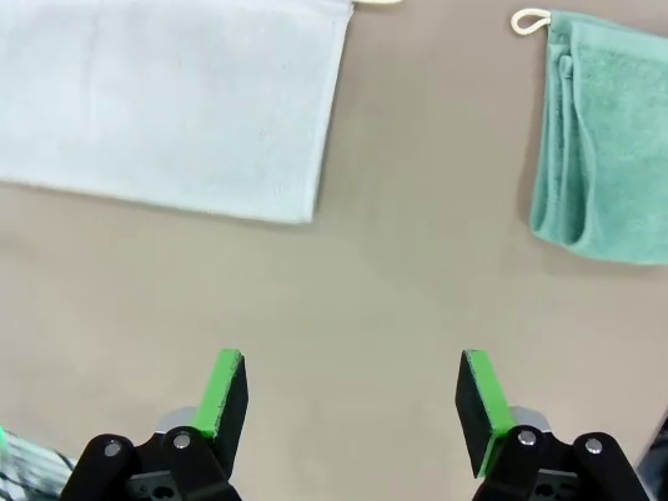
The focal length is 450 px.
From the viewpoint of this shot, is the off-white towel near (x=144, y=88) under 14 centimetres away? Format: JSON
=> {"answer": false}
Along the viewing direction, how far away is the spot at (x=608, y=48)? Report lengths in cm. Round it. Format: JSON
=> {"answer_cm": 27}
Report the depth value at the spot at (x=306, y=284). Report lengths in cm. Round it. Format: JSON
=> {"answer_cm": 34}
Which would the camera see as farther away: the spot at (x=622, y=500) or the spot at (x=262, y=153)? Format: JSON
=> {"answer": "spot at (x=262, y=153)"}
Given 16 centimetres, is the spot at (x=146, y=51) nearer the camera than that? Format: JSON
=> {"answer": false}
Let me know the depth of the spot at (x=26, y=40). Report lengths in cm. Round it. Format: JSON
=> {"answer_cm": 28}
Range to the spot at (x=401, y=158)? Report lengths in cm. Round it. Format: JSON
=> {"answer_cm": 32}
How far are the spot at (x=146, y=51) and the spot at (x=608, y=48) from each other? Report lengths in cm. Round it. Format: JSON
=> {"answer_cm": 34}
